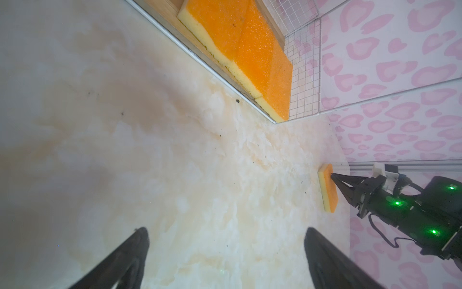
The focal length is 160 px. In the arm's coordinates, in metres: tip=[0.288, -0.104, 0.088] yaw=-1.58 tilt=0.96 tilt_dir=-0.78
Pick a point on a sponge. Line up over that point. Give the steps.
Sponge: pixel (214, 19)
Where the gripper would land: (161, 213)
Error right in the picture ≈ 0.029 m
Error up in the picture ≈ 0.189 m
Picture right, in the arm's axes = (cos(yaw), sin(yaw)) = (cos(-1.58), sin(-1.58)) = (-0.009, -1.000)
Picture up, in the arm's axes = (-sin(yaw), cos(yaw)) = (1.000, -0.009)
Move = error right × picture right + error up × picture up = 0.029 × (-0.009, -1.000) + 0.189 × (1.000, -0.009) = (0.189, -0.031) m
New position = tip + move = (0.288, -0.104) + (0.189, -0.031) = (0.477, -0.135) m
Length of the move = √(0.189² + (-0.031)²) = 0.192 m
Lined up already (within 0.02 m)? 0.192 ≥ 0.02, so no
